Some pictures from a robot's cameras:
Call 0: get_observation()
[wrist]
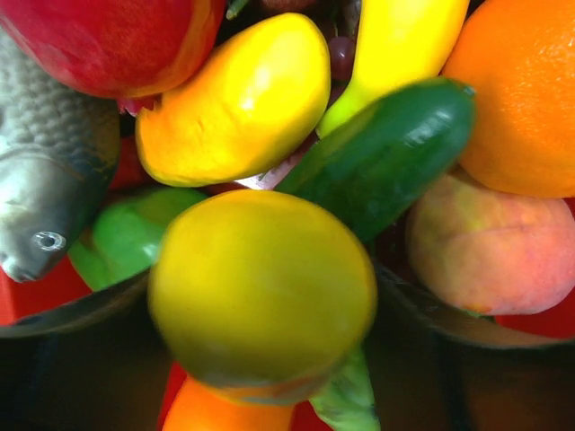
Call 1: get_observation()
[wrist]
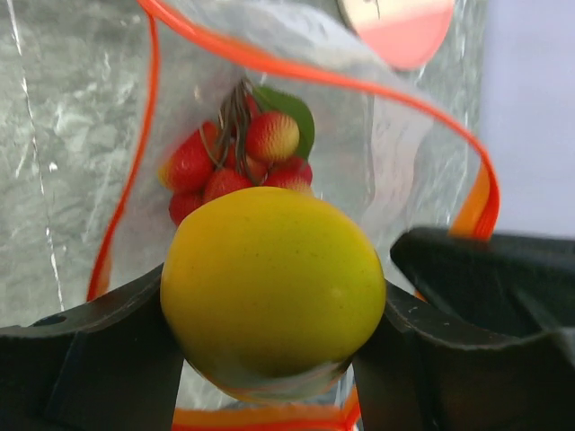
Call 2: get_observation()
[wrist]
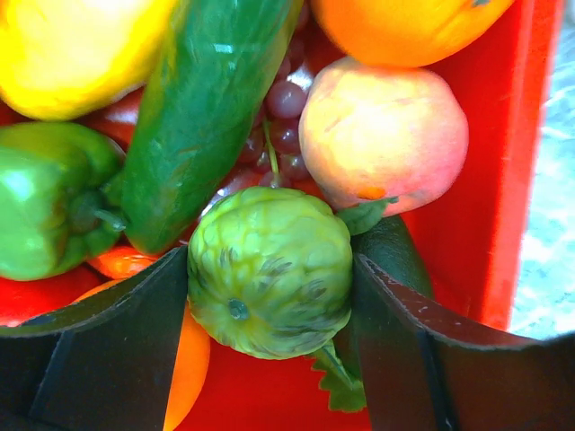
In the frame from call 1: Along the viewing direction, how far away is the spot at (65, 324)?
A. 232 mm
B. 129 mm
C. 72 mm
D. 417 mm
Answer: C
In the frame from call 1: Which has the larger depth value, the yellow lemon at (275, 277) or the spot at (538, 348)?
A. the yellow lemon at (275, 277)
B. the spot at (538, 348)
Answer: A
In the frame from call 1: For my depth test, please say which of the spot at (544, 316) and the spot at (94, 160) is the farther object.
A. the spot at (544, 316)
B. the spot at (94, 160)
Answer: B
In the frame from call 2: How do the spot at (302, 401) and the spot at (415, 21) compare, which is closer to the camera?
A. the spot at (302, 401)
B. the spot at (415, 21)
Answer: B
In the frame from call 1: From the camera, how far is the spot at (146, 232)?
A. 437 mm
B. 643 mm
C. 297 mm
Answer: C
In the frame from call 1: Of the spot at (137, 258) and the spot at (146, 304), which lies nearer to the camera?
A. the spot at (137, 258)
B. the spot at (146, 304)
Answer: B
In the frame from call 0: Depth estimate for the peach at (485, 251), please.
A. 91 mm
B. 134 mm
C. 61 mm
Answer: B
